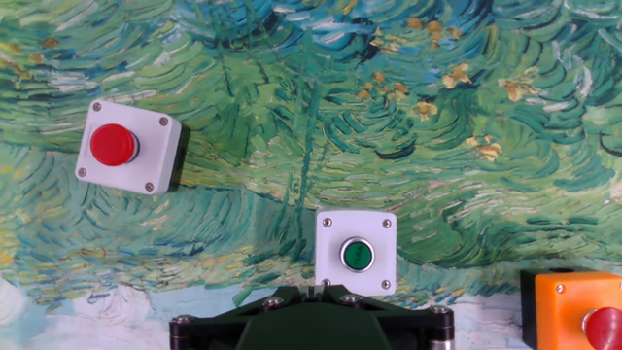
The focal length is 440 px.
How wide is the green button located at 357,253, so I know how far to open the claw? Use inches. About 0.9 inches across.
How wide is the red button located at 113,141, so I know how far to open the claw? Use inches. About 1.4 inches across.
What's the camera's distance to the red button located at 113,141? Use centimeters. The depth is 35.9 centimeters.
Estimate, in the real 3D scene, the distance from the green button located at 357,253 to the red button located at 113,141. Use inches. Close to 8.7 inches.
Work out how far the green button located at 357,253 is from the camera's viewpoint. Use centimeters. It's about 37.1 centimeters away.
